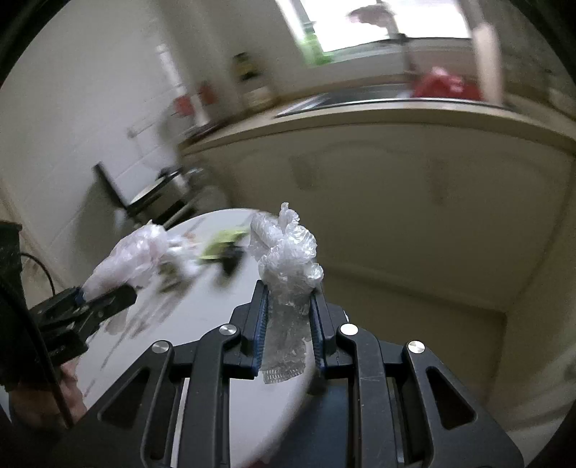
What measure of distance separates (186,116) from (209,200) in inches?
24.47

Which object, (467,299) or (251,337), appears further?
(467,299)

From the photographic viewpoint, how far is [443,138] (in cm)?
39.1

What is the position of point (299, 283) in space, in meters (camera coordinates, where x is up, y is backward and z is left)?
(-0.025, -0.110, -0.007)

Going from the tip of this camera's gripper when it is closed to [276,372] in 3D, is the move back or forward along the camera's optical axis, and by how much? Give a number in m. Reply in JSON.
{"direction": "back", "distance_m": 0.020}

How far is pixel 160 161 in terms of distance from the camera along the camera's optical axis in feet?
3.885

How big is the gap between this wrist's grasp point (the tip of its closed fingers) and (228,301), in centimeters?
19.1

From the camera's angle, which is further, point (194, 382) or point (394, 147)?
point (394, 147)

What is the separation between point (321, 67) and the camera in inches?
36.99

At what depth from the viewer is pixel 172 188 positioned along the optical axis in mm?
981

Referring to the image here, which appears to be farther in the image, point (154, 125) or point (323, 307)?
point (154, 125)

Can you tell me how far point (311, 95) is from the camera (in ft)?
3.573

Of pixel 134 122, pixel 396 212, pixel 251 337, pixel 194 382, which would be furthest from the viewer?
pixel 134 122

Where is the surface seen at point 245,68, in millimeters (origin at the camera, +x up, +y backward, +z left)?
(1003, -1069, 240)

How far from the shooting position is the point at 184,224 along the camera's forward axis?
1.786ft

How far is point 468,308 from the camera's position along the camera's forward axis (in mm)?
661

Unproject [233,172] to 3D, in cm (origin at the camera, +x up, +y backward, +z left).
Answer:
(29.2, -101.9, 24.7)

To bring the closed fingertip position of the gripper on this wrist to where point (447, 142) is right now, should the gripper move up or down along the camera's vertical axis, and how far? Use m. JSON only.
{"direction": "up", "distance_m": 0.251}

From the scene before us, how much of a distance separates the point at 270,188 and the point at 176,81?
1.087m

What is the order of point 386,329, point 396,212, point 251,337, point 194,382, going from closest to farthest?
point 194,382
point 251,337
point 396,212
point 386,329

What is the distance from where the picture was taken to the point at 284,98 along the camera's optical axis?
46.49 inches

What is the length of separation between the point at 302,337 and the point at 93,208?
4.594ft

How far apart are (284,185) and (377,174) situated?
394 millimetres

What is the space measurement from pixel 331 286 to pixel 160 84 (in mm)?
1612

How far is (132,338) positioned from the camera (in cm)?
29.2

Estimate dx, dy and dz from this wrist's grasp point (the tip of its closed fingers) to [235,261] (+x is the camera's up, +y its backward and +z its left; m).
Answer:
(-0.008, -0.219, 0.079)

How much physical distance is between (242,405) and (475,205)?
65.7 cm
